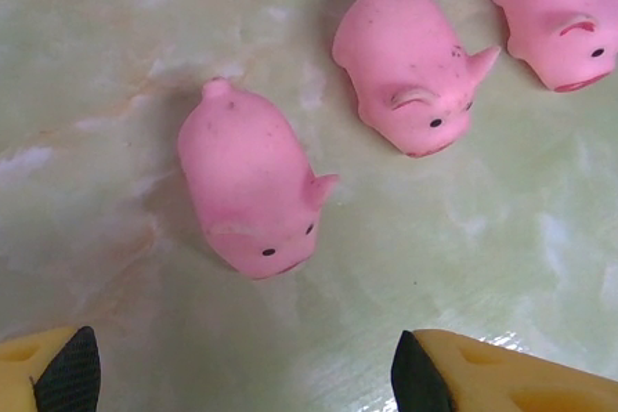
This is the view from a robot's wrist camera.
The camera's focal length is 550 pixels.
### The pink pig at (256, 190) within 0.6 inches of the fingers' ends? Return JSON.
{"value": false}

